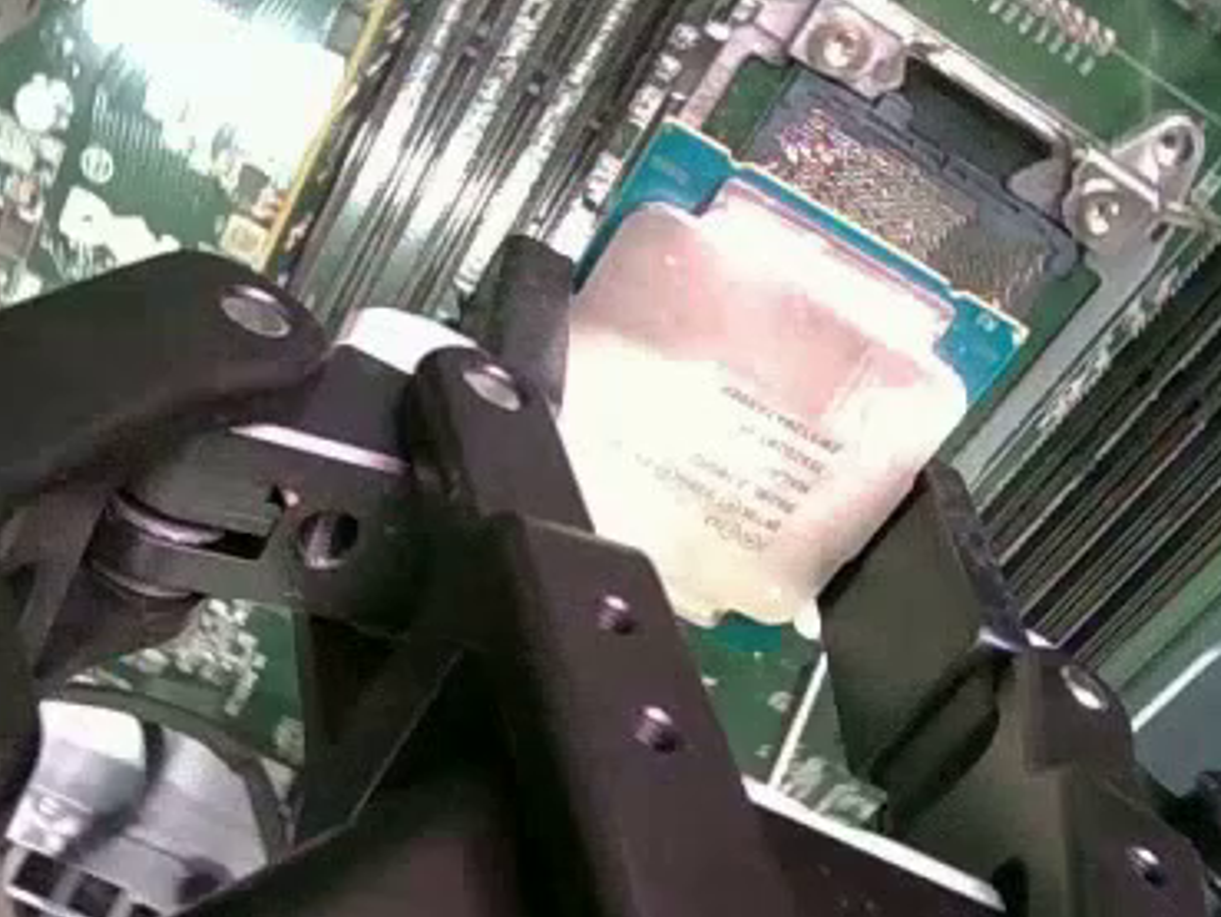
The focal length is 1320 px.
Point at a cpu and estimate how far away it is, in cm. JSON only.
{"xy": [782, 408], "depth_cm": 14.3}
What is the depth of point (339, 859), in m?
0.069
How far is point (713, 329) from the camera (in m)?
0.140
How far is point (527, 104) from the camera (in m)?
0.199
